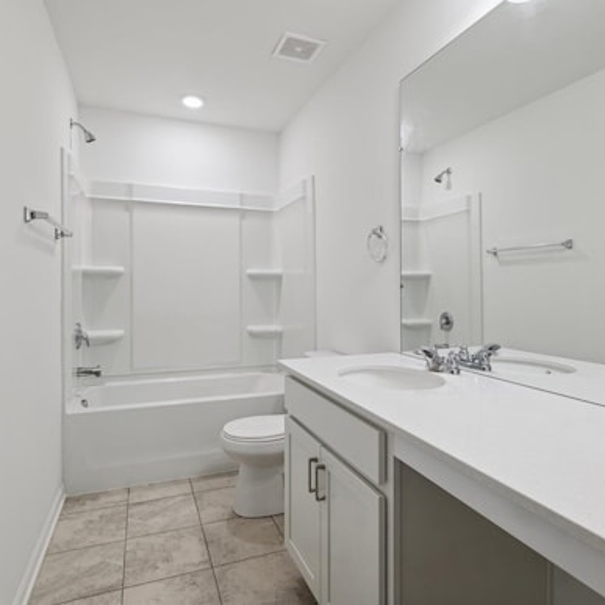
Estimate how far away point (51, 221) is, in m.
1.682
